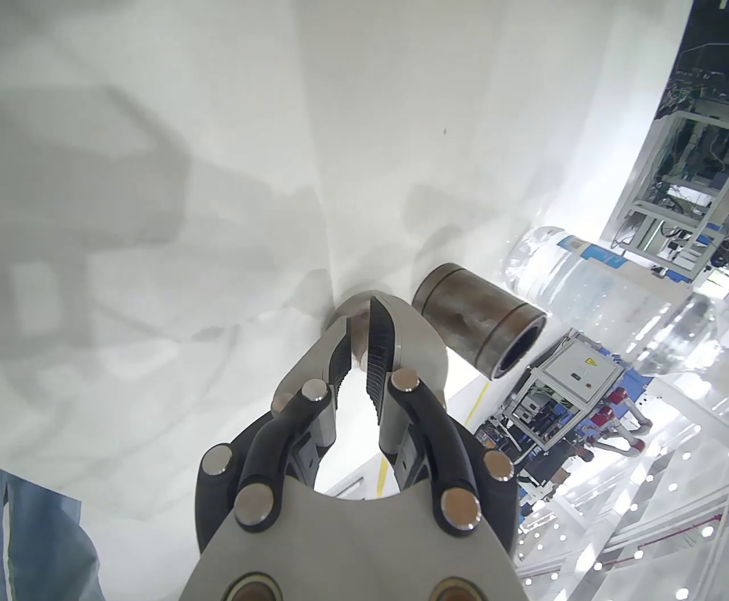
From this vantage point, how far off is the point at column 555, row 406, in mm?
The depth is 3904 millimeters.
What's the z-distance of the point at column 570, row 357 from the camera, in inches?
Depth: 151.2 inches.
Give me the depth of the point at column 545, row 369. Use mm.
Its depth is about 3825 millimeters.
